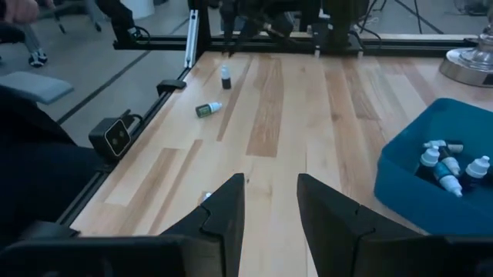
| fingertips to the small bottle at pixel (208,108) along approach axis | 13.7 inches |
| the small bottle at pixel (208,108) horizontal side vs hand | left |
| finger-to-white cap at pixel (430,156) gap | 11.4 inches |
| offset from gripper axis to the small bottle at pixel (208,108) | left: 3.2 inches, down: 2.0 inches |
